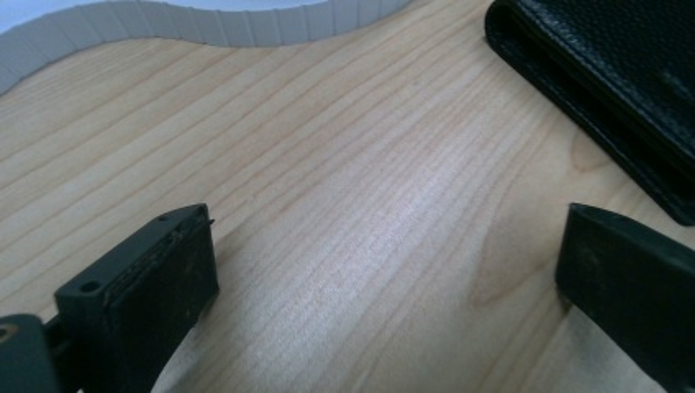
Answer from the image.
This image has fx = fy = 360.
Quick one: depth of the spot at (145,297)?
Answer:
About 0.06 meters from the camera.
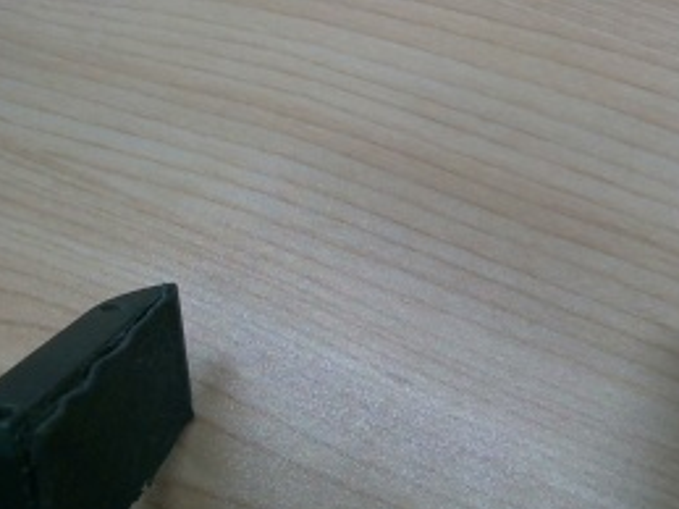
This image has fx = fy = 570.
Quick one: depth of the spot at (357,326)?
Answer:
About 0.10 meters from the camera.
